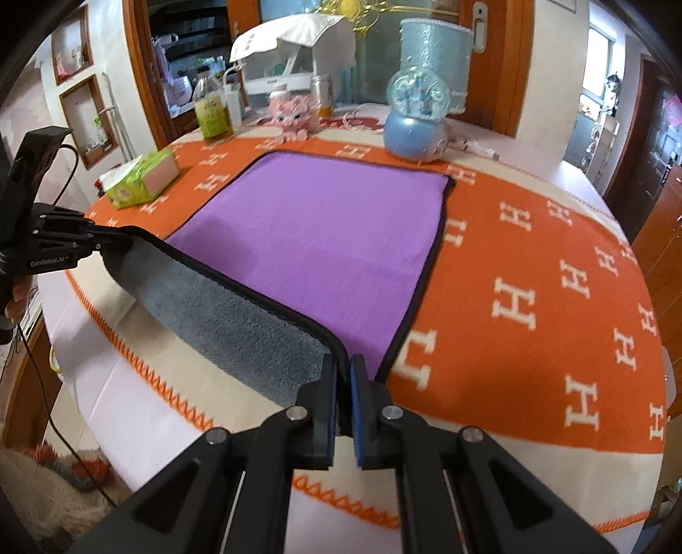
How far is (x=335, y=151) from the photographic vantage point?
382mm

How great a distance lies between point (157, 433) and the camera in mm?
143

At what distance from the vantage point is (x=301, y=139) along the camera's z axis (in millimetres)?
422

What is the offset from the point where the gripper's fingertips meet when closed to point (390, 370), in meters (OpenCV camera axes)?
(0.032, 0.016, 0.043)

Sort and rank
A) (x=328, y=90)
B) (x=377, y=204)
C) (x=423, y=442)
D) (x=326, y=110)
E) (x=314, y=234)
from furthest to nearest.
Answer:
(x=326, y=110) → (x=328, y=90) → (x=377, y=204) → (x=314, y=234) → (x=423, y=442)

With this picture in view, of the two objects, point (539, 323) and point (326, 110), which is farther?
point (326, 110)

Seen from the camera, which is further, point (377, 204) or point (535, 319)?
point (377, 204)

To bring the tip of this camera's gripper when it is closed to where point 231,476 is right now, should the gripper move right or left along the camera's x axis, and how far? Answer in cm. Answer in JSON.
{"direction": "left", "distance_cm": 3.6}

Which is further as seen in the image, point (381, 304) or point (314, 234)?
point (314, 234)

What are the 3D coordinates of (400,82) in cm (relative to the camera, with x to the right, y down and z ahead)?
(8.5, -30.5, 27.9)

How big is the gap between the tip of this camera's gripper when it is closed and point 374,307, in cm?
7.8

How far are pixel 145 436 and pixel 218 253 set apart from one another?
0.190 meters

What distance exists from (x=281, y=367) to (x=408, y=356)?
0.090m

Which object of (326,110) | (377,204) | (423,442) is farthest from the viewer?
(326,110)

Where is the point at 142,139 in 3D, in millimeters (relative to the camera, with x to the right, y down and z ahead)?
(-1213, -931, 1020)

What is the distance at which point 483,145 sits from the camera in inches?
16.58

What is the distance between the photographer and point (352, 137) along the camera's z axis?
16.57 inches

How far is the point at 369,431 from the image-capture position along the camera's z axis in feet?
0.249

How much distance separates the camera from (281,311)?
156 mm

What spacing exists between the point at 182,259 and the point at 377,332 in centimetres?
17.1

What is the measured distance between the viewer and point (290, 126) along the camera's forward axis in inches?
15.91

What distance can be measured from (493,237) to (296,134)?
386mm

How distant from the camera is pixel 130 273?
19.2cm

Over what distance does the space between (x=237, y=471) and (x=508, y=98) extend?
80.4cm

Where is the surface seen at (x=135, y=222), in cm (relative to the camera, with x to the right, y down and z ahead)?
(-33.7, -11.6, 31.4)

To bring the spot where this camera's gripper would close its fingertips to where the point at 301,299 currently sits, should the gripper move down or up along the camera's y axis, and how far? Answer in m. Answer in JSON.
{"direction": "up", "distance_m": 0.032}

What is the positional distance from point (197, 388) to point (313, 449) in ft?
0.465
